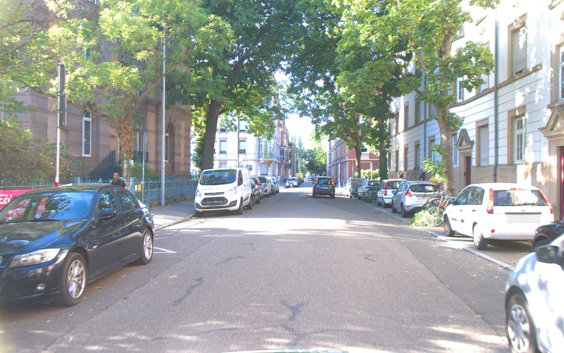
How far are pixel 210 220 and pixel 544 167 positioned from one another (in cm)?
1155

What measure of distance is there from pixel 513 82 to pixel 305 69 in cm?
1338

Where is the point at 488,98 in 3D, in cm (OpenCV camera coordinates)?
(872, -308, 2052)

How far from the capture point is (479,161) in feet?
71.1

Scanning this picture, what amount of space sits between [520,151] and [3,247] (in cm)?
1755

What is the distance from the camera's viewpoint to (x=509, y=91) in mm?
18380

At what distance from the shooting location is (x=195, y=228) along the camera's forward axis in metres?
14.7

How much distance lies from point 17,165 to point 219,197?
8.44 m

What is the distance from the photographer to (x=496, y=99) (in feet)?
63.3

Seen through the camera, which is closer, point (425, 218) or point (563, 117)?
point (563, 117)

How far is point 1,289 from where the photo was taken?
521 cm

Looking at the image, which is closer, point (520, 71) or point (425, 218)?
point (425, 218)

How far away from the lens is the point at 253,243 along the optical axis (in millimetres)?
10809

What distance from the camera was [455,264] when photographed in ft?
29.0

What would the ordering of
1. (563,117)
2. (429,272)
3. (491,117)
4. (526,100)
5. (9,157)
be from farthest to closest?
(491,117) → (526,100) → (563,117) → (9,157) → (429,272)

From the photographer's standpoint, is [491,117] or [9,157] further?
[491,117]

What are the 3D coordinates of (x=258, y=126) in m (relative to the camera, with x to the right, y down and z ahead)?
(-3.07, -4.92, 51.88)

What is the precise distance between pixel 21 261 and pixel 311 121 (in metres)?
43.2

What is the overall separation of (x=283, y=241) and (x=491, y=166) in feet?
41.3

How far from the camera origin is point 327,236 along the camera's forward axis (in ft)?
39.5

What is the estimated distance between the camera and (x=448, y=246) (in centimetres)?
1126

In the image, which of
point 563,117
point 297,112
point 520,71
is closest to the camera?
point 563,117

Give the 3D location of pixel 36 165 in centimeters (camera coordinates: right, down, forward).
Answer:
(-641, -19, 1217)
